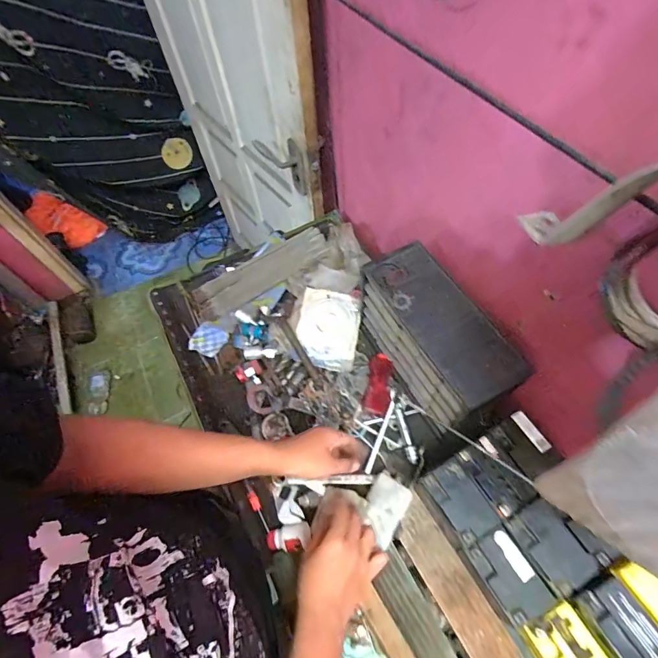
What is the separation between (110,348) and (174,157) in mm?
906

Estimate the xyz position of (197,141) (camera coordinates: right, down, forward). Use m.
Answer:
(-0.564, -0.803, 1.609)

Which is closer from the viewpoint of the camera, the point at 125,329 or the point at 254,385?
the point at 254,385

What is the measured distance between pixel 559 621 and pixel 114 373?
1.695 metres

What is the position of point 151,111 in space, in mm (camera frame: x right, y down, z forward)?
(-706, -866, 1498)

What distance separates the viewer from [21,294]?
151.4 cm

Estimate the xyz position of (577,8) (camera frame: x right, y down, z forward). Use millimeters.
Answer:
(215, -277, 325)

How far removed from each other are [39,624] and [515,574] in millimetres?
568

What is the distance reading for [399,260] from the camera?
2.160 ft

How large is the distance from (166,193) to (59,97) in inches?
20.15

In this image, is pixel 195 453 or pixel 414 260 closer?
pixel 195 453

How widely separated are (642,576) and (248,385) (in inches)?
25.90

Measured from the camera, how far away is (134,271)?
196.3 centimetres

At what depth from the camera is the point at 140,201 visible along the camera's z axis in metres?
1.800

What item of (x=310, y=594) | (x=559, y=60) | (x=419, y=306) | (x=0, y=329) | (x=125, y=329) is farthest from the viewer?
(x=125, y=329)

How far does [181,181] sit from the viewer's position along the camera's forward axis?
176.8cm

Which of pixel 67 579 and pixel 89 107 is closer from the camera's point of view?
pixel 67 579

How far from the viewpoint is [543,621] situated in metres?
0.509

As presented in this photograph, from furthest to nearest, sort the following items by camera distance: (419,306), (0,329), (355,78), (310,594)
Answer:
(0,329), (355,78), (419,306), (310,594)

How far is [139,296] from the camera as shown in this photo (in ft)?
5.958

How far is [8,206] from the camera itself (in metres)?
1.473

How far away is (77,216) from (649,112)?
227.4 cm

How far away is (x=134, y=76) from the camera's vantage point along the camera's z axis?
1367 mm
